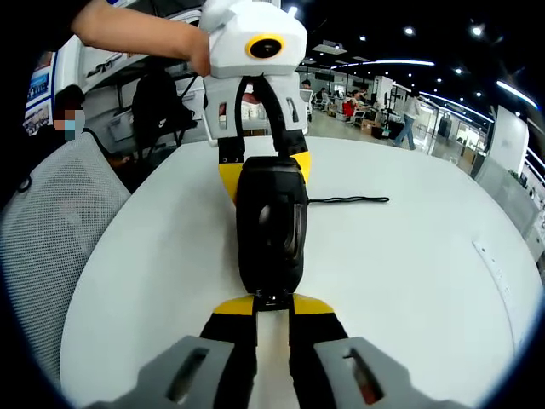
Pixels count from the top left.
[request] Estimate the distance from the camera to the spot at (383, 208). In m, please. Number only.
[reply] 0.230
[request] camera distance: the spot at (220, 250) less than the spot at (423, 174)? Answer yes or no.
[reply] Yes
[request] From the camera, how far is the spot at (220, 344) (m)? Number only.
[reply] 0.055
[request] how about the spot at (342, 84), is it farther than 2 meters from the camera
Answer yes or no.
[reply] Yes
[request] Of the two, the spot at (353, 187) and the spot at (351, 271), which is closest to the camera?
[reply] spot at (351, 271)
